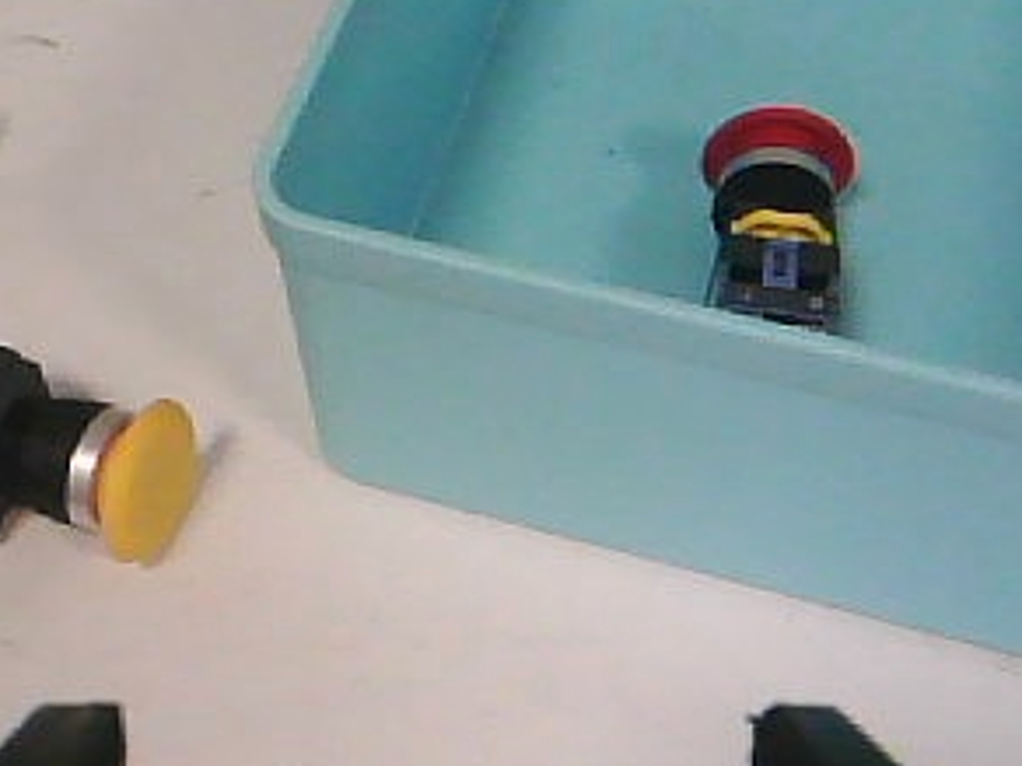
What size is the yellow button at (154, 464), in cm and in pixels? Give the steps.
Physical size ≈ 3.7 cm
Opposite edges: (111, 550), (183, 407)
Apparent size = √((183 − 111)² + (550 − 407)²) = 160 px
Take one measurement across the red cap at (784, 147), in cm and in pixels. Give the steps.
Physical size ≈ 3.7 cm
Opposite edges: (710, 141), (856, 153)
Apparent size = √((856 − 710)² + (153 − 141)²) = 146 px
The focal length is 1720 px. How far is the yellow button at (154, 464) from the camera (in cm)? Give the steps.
Depth = focal length × physical size / apparent size = 1720 × 3.7 / 160 = 39.8 cm
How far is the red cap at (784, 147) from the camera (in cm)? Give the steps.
Depth = focal length × physical size / apparent size = 1720 × 3.7 / 146 = 43.6 cm
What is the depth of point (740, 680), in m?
0.395
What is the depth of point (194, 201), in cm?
47.2
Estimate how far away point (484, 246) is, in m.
0.462
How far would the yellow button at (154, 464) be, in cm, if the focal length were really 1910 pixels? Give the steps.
Depth = focal length × physical size / apparent size = 1910 × 3.7 / 160 = 44.2 cm
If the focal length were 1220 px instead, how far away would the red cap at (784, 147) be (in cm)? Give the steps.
Depth = focal length × physical size / apparent size = 1220 × 3.7 / 146 = 30.9 cm
